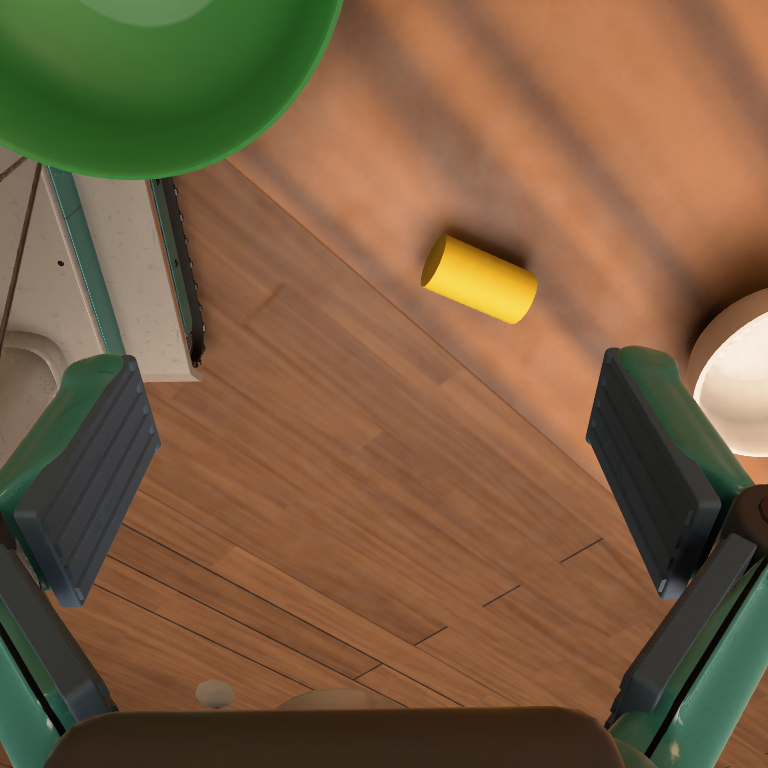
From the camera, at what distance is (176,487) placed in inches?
56.60

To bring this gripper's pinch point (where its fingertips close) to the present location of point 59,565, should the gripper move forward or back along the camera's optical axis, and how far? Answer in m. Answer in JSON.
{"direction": "back", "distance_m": 0.036}

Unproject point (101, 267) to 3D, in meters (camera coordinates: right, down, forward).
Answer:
(-0.429, -0.177, 0.949)

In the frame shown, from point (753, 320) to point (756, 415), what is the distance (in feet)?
0.250

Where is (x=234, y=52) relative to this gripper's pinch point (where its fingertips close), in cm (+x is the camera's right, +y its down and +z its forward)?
(-4.9, -11.7, 8.0)

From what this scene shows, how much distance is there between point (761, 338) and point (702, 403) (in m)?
0.040

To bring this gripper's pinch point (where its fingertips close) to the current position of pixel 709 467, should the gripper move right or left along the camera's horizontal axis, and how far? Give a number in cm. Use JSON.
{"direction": "right", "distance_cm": 5.4}

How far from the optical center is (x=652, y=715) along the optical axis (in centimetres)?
7.3

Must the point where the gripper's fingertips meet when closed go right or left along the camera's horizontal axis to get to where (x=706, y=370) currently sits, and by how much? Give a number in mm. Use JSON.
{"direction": "right", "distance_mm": 140}

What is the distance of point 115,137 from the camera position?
0.212 m

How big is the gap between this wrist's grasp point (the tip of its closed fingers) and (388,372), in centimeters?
111.4

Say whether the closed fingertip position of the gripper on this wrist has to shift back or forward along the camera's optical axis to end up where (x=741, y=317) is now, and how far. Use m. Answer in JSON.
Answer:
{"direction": "forward", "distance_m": 0.124}

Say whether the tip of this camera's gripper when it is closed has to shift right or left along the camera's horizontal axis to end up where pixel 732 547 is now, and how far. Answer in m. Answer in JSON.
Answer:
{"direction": "right", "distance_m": 0.051}

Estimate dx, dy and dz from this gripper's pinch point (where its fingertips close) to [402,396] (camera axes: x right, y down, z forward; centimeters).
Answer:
(4.1, 2.3, 114.8)

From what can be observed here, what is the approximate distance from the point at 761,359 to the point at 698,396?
5.4 cm

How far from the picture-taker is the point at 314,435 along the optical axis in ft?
4.416

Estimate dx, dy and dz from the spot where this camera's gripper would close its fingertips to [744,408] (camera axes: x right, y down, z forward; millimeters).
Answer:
(181, 10, 173)

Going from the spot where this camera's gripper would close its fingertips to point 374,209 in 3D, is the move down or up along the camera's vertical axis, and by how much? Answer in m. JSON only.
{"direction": "up", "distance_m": 0.076}

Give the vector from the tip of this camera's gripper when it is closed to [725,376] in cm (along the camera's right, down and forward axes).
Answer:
(17.0, -0.6, 17.0)

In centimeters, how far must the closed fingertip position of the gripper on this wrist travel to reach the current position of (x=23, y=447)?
6.6
